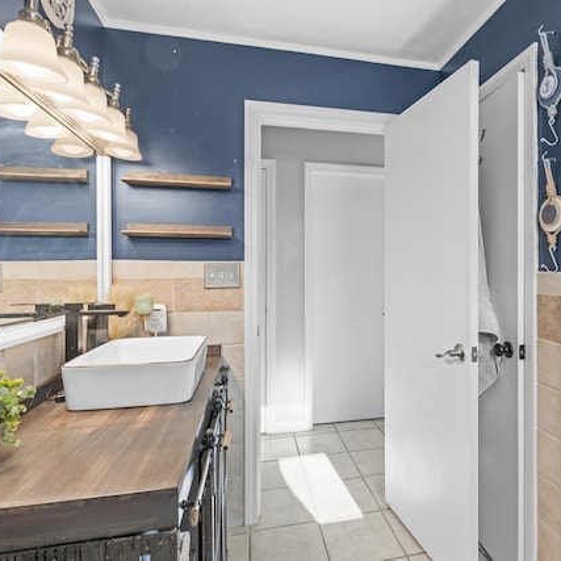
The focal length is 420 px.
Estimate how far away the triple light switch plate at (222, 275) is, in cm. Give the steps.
Edge pixels: (203, 275), (240, 275)
True size ~ 18.2 cm
Apparent size = 240 - 203 = 37 px
Distance from the camera = focal length * true size / apparent size = 420 * 18.2 / 37 = 206.6 cm
